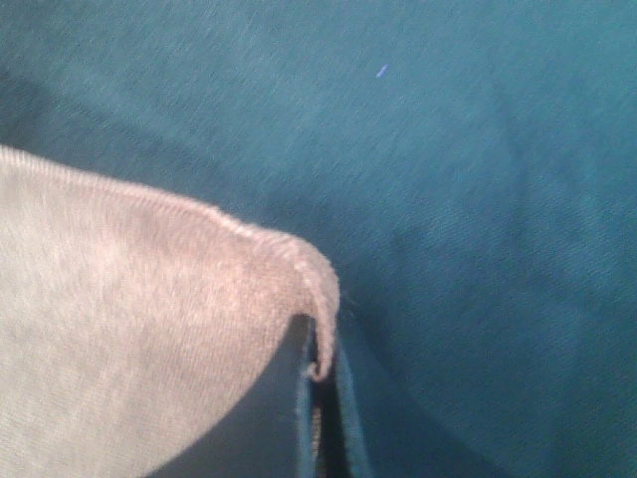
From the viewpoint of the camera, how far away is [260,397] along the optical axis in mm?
81

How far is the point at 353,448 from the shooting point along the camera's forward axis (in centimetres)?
6.8

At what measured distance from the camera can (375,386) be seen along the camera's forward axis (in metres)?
0.084

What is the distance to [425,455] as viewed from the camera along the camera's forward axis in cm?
6.5

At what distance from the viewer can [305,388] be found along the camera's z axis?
3.37 inches

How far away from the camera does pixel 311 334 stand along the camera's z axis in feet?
0.341

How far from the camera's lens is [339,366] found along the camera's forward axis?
92mm

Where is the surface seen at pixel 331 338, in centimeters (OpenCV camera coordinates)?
(0.3, 2.4, 10.3)

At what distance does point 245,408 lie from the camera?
0.078m

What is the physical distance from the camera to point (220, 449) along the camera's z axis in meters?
0.066
